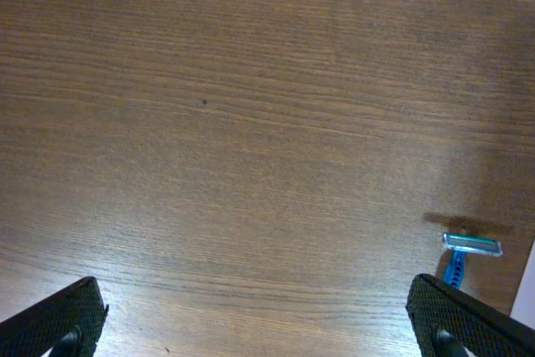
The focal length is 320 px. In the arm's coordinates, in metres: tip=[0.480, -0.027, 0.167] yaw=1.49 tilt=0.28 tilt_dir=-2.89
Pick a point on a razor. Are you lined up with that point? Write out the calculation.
Razor: at (466, 247)
Spot straight below the gripper: (277, 179)
Gap right in the picture ≈ 0.145 m
Gap up in the picture ≈ -0.045 m
Picture right, in the arm's axes = (cos(yaw), sin(yaw)) = (cos(1.49), sin(1.49)) = (0.081, 0.997)
Picture up, in the arm's axes = (-sin(yaw), cos(yaw)) = (-0.997, 0.081)
Move = gap right × picture right + gap up × picture up = 0.145 × (0.081, 0.997) + (-0.045) × (-0.997, 0.081) = (0.057, 0.141) m
Goal = tip + move = (0.480, -0.027) + (0.057, 0.141) = (0.537, 0.114) m
Length of the move = √(0.057² + 0.141²) = 0.152 m
Lined up (within 0.02 m)? 0.152 ≥ 0.02, so no
